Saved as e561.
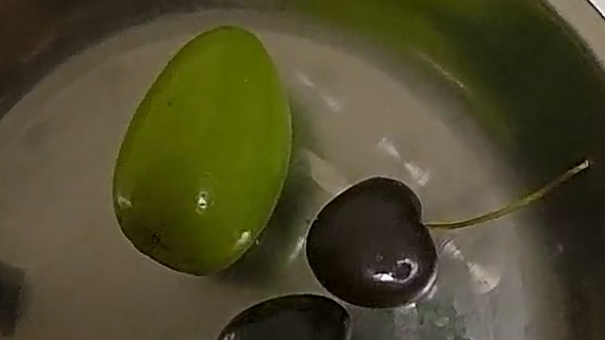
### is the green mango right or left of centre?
Left

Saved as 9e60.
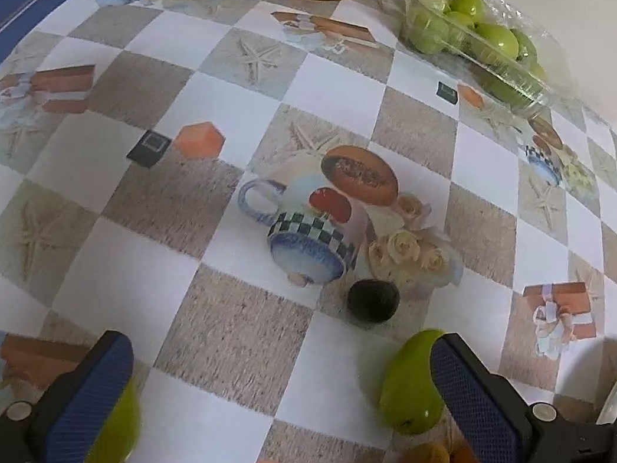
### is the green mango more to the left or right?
Left

